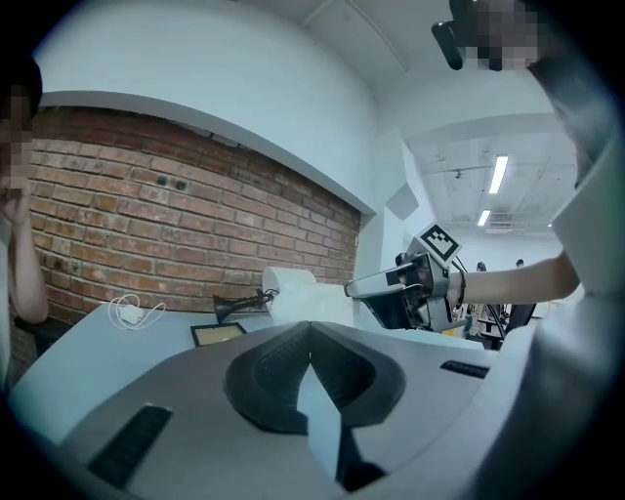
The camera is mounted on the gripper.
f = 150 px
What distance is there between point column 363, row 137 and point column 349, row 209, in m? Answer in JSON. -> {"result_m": 0.559}
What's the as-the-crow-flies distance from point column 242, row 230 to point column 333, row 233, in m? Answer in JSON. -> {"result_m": 0.519}
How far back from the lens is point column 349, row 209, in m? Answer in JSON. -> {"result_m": 0.965}
